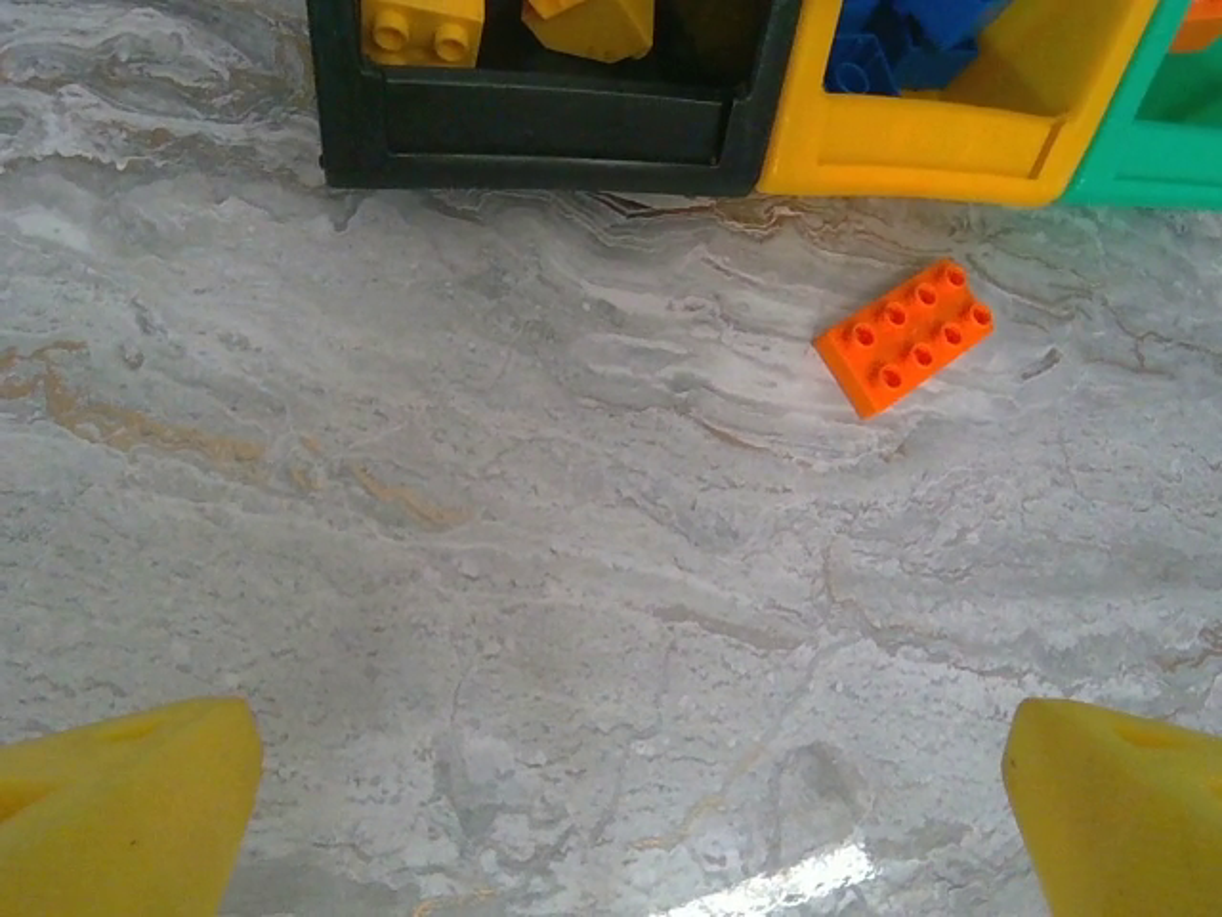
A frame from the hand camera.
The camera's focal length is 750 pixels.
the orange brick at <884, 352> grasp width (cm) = 3
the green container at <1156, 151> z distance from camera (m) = 0.26
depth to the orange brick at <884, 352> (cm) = 25
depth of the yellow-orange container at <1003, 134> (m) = 0.24
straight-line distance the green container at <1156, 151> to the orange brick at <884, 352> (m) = 0.13
